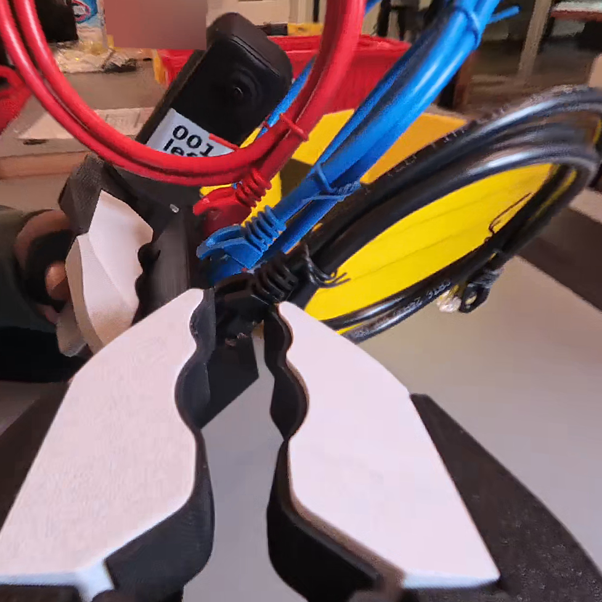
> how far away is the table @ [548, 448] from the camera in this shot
approx. 11.6 in
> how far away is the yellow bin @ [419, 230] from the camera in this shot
approx. 14.2 in
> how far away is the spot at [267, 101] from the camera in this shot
approx. 9.7 in
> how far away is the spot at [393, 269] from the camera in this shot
approx. 14.4 in
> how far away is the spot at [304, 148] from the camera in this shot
approx. 20.4 in
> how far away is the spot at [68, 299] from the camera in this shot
approx. 7.8 in
